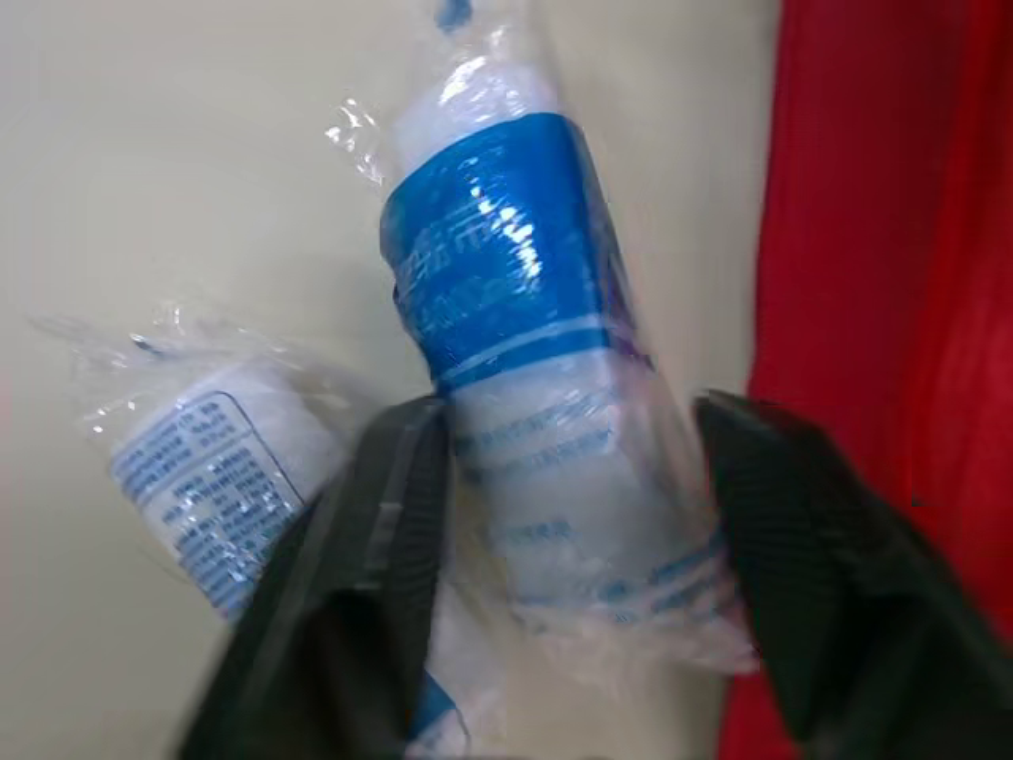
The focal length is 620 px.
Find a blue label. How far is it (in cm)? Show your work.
Pixel: (497, 236)
Opposite edges: (472, 136), (529, 364)
Size in the image = √((529 - 472)² + (364 - 136)²) = 235 px
True size ≈ 3.5 cm
Distance from the camera = focal length · true size / size in the image = 620 · 3.5 / 235 = 9.2 cm
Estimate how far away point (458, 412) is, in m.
0.099
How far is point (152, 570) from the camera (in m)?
0.098
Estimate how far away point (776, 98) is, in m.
0.134
